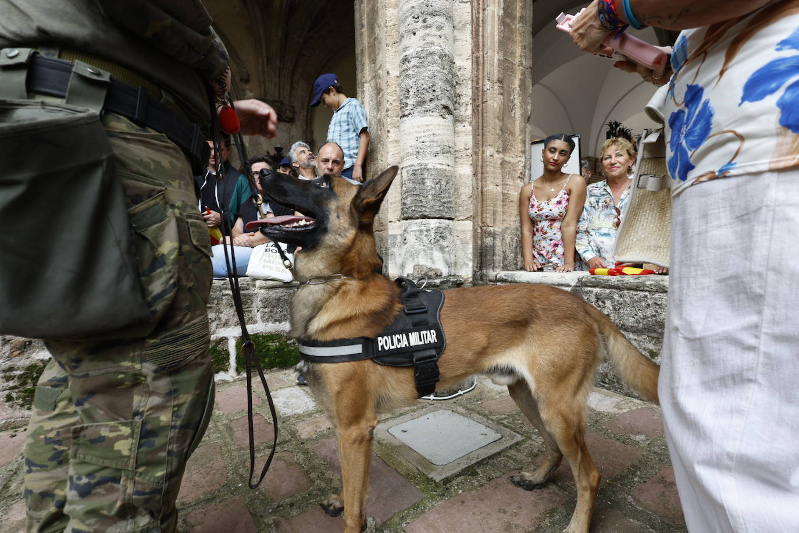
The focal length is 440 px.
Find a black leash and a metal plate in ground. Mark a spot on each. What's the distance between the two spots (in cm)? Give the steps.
Black leash: at (237, 299), depth ≈ 91.1 cm
Metal plate in ground: at (443, 440), depth ≈ 132.1 cm
Gap in the image plane ≈ 65.1 cm
Depth gap = 132.1 − 91.1 = 41.0 cm
Total distance = √(gap in the image plane² + depth gap²) = √(65.1² + 41.0²) = 76.9 cm
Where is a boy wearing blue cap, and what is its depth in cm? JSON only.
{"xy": [344, 124], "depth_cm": 217.2}
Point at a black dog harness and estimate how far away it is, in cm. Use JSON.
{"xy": [396, 340], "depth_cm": 101.2}
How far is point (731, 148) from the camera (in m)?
0.557
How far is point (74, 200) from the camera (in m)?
0.587
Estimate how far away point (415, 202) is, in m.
1.819
